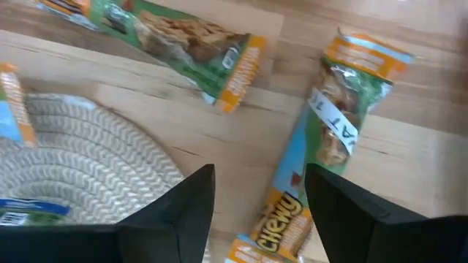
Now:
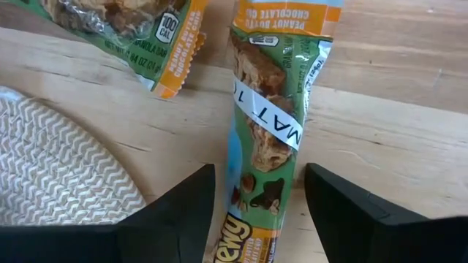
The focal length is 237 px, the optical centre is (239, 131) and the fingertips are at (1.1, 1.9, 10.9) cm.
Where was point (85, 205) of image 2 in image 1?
[143, 200]
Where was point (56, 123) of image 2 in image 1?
[126, 128]
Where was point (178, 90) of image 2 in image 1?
[236, 106]
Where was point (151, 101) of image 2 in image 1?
[206, 114]
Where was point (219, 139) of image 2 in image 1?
[264, 148]
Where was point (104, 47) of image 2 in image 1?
[180, 70]
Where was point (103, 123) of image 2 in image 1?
[163, 131]
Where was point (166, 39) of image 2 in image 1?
[228, 66]
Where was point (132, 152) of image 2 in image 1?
[188, 156]
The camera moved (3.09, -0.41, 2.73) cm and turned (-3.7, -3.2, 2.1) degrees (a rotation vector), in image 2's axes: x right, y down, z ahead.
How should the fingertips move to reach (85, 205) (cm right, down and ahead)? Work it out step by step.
Match in image 1: (143, 200)
Lens distortion: small
With the camera's turn undone = (143, 200) rotated by (3.7, 3.2, -2.1) degrees = (162, 186)
Disparity in x = 162 − 85 = 77 px
Pixels from centre = 162 − 239 = -77 px
Depth = (focal length × move right − pixels from centre × move ahead) / disparity = (237 × 3.09 − (-77) × 2.73) / 77 = (732.33 − (-210.21)) / 77 = 942.54 / 77 = 12.2 cm
Right of the camera ≈ -8.1 cm
Down from the camera ≈ 3.9 cm
Offset = (right, down, depth) − fingertips = (-8.1, 3.9, 12.2) − (1.1, 1.9, 10.9) = (-9.2, 2.0, 1.3) cm
Between the fingers? no
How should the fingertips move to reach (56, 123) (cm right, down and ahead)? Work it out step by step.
Match in image 1: (126, 128)
Lens distortion: small
With the camera's turn undone = (126, 128) rotated by (3.7, 3.2, -2.1) degrees = (141, 117)
Disparity in x = 141 − 56 = 85 px
Pixels from centre = 141 − 239 = -98 px
Depth = (focal length × move right − pixels from centre × move ahead) / disparity = (237 × 3.09 − (-98) × 2.73) / 85 = (732.33 − (-267.54)) / 85 = 999.87 / 85 = 11.8 cm
Right of the camera ≈ -9.3 cm
Down from the camera ≈ -0.4 cm
Offset = (right, down, depth) − fingertips = (-9.3, -0.4, 11.8) − (1.1, 1.9, 10.9) = (-10.4, -2.3, 0.9) cm
Between the fingers? no
